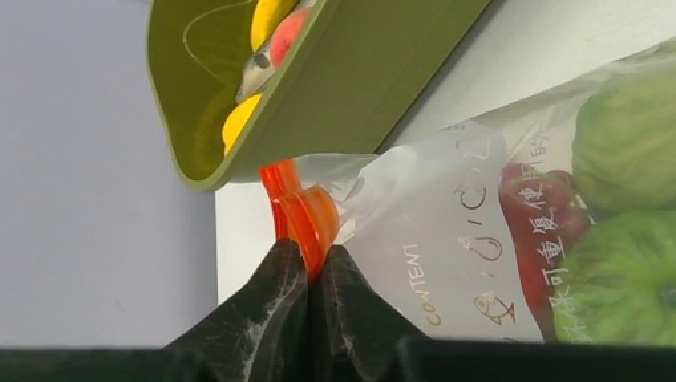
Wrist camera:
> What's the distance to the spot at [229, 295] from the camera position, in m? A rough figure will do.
The camera is 0.77 meters from the spot at [229, 295].
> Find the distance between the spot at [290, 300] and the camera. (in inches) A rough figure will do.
Roughly 4 inches from the viewpoint.
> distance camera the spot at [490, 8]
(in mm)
Roughly 461 millimeters from the viewpoint.
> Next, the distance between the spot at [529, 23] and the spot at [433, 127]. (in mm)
roughly 115 millimeters
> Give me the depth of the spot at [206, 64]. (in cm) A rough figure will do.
63 centimeters from the camera.
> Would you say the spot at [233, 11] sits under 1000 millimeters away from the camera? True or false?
True.
